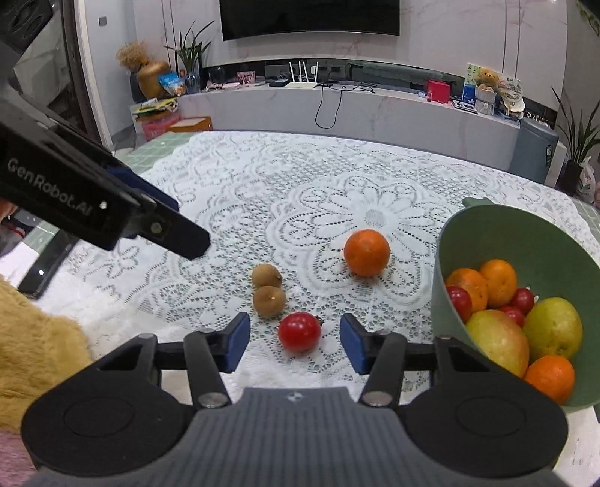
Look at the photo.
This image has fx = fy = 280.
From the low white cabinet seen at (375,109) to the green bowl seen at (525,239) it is 1512 mm.
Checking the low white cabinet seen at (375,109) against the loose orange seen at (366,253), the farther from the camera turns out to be the low white cabinet.
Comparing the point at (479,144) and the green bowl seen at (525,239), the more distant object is the point at (479,144).
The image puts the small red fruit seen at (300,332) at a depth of 199 mm.
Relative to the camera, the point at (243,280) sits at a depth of 270 mm.
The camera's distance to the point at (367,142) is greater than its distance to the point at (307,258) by 232 mm.
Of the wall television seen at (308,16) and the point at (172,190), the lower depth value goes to the point at (172,190).
